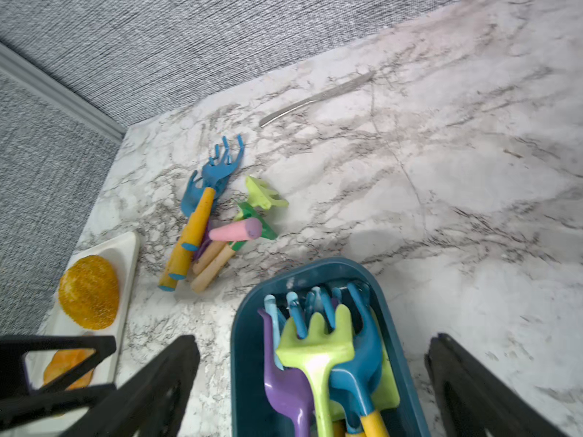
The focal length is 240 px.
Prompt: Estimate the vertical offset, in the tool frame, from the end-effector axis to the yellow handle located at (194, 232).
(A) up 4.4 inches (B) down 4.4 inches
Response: (B)

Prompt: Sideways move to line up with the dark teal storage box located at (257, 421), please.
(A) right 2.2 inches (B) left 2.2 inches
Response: (B)

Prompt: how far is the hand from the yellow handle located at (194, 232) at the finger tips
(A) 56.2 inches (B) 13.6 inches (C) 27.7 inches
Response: (B)

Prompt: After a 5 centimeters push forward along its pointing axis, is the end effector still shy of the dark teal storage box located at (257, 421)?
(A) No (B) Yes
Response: (B)

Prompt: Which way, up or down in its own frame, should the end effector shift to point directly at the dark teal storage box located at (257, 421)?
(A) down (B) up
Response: (A)

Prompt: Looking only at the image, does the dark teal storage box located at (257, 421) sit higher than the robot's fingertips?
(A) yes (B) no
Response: (B)

